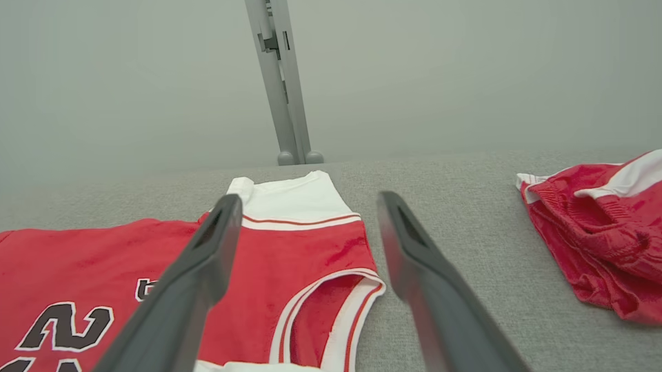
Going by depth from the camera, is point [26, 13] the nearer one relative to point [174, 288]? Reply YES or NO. NO
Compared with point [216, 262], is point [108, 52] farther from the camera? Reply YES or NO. YES
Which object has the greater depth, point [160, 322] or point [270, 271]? point [270, 271]
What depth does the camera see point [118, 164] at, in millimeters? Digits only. 853
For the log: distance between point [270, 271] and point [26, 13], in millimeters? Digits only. 851
